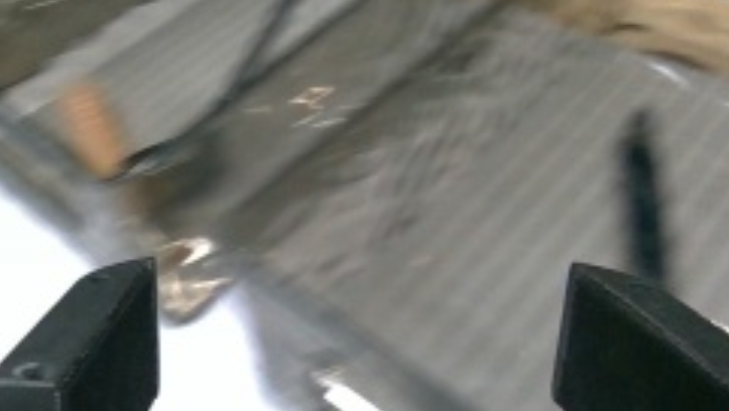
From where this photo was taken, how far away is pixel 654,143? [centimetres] 28.4 centimeters
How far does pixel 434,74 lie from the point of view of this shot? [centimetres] 21.1 centimeters
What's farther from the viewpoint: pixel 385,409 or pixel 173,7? pixel 173,7
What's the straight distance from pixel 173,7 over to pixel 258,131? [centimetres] 18.9 centimeters
